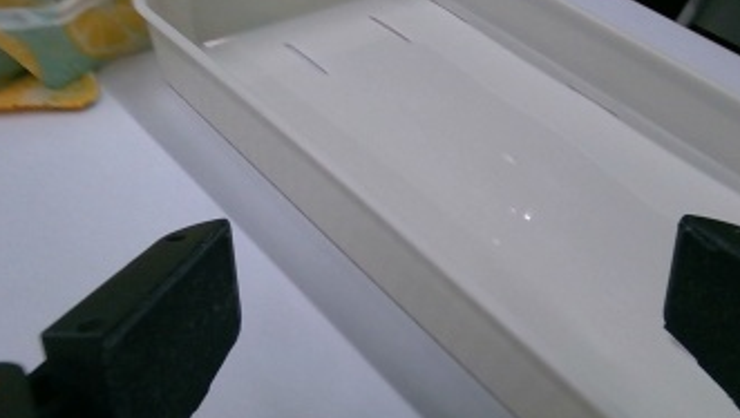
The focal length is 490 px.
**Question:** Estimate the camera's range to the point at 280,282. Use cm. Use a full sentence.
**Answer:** Measured from the camera, the point at 280,282 is 17.4 cm away.

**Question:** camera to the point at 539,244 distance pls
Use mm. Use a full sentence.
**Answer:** From the lens, the point at 539,244 is about 198 mm away.

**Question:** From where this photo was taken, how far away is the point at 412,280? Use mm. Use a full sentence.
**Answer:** The distance between the lens and the point at 412,280 is 155 mm.

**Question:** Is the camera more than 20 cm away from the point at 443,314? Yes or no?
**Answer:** no

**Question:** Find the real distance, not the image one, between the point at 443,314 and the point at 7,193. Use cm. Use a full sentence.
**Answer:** The distance from the point at 443,314 to the point at 7,193 is 16.0 cm.

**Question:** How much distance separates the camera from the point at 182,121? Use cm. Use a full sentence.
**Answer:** The camera is separated from the point at 182,121 by 21.9 cm.

